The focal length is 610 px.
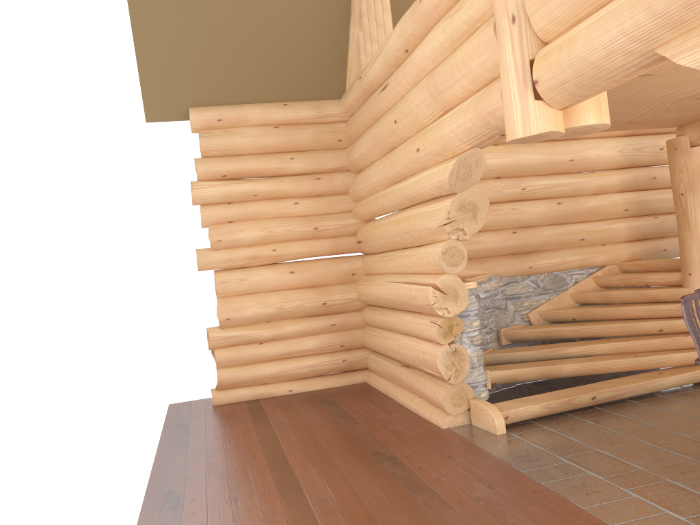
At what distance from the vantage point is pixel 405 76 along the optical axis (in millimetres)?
6655

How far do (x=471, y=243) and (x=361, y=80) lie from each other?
2.64 m

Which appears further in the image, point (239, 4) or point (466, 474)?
point (239, 4)

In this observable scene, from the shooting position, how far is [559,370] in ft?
22.4

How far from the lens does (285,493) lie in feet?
16.6

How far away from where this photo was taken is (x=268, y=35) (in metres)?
8.53

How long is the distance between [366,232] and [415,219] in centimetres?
198

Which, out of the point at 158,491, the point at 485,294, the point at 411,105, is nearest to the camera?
the point at 158,491

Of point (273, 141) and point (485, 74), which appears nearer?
point (485, 74)

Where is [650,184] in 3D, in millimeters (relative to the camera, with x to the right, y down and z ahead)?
(4229, -1092, 8533)

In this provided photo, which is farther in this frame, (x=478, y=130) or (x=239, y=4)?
(x=239, y=4)

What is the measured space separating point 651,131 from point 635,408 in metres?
4.20

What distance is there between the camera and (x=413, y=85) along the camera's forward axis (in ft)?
21.9

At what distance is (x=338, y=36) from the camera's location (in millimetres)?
8791

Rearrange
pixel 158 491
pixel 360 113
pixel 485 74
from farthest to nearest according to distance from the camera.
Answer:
pixel 360 113
pixel 158 491
pixel 485 74

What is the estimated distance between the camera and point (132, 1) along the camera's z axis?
25.6ft

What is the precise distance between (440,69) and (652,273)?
4122 millimetres

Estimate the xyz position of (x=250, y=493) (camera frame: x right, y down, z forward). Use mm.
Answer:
(-843, 1962, 5140)

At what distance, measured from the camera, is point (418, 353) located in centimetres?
694

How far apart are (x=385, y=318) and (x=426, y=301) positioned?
1.76 meters

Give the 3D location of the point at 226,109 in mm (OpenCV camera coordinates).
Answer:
(-1813, -2255, 8909)

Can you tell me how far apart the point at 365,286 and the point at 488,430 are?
3205 millimetres

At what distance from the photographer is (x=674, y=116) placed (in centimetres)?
654
